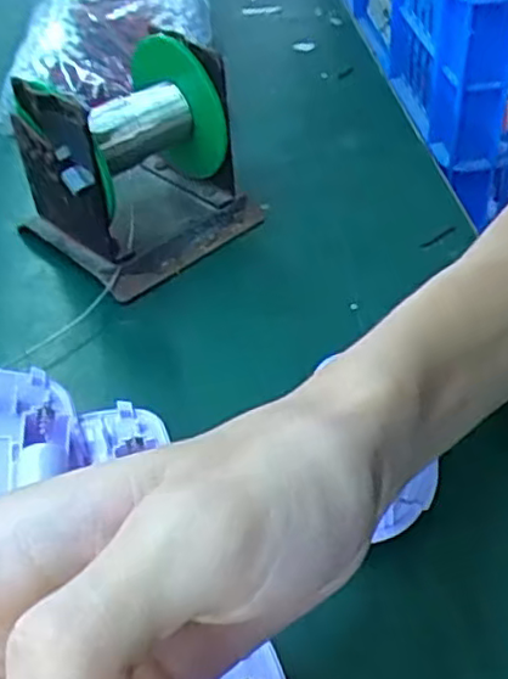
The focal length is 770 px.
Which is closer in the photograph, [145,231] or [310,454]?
[310,454]

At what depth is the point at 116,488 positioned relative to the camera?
0.151 metres

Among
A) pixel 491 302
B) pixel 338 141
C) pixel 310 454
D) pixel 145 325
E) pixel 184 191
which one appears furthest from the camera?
pixel 338 141

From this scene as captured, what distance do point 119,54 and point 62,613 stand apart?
404mm

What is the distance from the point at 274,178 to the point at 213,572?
324mm

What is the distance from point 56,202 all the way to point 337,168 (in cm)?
15.8

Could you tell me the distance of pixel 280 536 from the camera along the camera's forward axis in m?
0.141

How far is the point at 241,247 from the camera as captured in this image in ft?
1.276

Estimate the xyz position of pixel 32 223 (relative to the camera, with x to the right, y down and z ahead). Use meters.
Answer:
(-0.112, -0.058, 0.398)

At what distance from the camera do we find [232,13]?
22.49 inches

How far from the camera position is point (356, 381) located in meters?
0.190

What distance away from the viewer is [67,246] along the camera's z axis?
1.247 feet

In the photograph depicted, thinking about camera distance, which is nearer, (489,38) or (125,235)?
(125,235)

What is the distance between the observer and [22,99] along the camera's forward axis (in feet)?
1.118

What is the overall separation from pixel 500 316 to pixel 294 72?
0.335 meters

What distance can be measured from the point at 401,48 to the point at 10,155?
0.359m

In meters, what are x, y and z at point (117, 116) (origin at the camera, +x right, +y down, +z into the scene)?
(-0.062, -0.101, 0.359)

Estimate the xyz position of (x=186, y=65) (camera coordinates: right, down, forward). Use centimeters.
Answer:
(-3.1, -12.6, 36.2)

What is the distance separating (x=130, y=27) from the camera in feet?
1.550

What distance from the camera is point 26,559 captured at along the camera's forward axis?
144 mm

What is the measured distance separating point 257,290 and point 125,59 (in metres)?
0.181

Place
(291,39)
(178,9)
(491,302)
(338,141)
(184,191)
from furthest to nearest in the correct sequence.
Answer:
1. (291,39)
2. (178,9)
3. (338,141)
4. (184,191)
5. (491,302)

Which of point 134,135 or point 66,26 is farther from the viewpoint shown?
point 66,26
